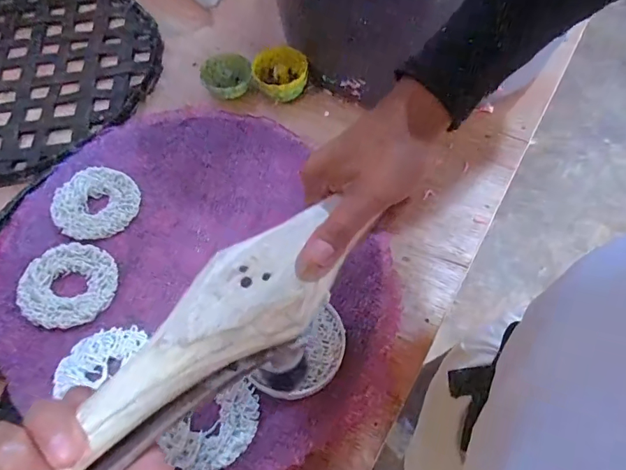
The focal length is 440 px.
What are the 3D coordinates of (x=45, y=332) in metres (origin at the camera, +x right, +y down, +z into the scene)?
(-0.221, 0.081, 0.364)

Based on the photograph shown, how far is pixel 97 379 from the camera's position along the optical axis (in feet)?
1.121

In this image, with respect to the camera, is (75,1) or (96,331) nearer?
(96,331)

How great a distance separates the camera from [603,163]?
1586 millimetres

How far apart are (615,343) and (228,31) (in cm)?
55.4

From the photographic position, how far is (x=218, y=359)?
22.0 centimetres

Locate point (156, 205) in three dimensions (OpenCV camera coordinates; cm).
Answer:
(-15.4, -2.8, 43.1)

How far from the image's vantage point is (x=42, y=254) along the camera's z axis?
1.295 ft

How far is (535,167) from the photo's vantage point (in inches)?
62.77

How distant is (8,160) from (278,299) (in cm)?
39.7

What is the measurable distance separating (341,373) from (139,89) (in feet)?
1.299

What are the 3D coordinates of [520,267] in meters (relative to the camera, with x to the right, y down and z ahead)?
(0.648, 0.102, 1.373)

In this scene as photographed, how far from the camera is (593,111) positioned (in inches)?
62.57

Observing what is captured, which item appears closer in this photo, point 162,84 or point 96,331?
point 96,331

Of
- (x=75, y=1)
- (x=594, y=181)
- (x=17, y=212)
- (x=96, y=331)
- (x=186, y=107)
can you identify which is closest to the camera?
(x=96, y=331)

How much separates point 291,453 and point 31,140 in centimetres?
42.1

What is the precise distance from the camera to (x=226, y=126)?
473 millimetres

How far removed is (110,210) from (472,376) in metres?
0.370

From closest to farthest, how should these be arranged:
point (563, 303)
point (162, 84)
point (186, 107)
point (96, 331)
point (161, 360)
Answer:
point (161, 360)
point (563, 303)
point (96, 331)
point (186, 107)
point (162, 84)

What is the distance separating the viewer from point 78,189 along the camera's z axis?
43.2 cm

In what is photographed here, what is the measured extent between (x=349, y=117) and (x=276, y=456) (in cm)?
34.9

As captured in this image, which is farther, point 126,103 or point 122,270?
point 126,103

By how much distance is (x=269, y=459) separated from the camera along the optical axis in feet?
1.025
